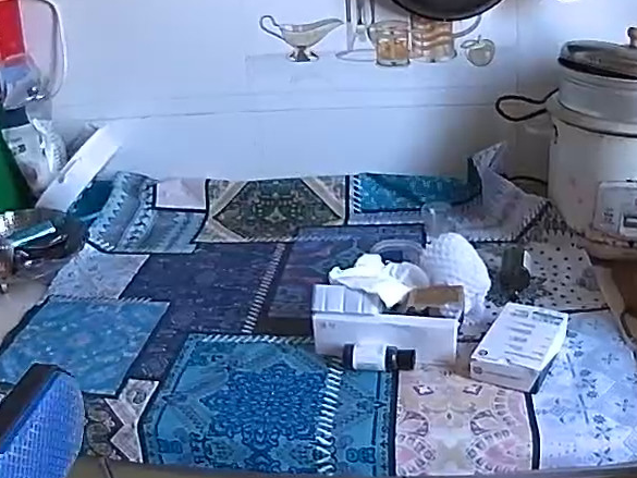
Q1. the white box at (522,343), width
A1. 3in

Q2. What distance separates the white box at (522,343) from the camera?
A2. 26in

